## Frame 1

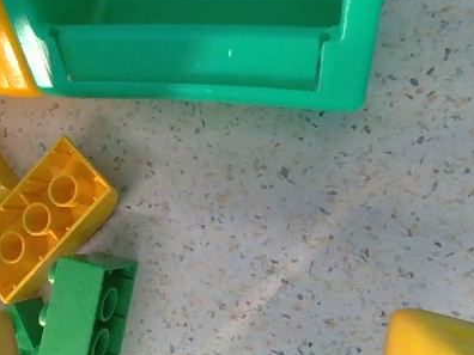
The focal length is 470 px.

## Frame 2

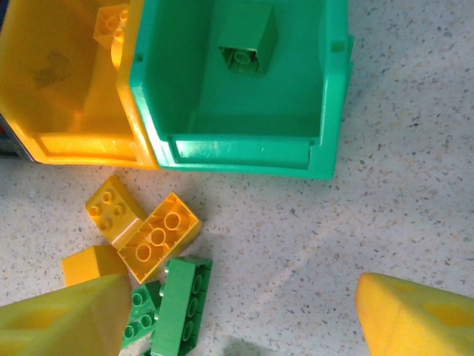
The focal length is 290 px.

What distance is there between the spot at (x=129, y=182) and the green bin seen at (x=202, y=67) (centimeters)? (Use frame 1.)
About 6.6cm.
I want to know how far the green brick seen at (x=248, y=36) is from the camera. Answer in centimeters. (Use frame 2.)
About 20.4cm.
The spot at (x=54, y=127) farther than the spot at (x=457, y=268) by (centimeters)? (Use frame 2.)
About 7.4cm.
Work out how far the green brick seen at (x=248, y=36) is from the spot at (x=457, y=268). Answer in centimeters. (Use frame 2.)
About 20.2cm.
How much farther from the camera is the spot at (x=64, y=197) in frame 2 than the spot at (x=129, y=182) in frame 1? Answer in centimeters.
7.3cm.
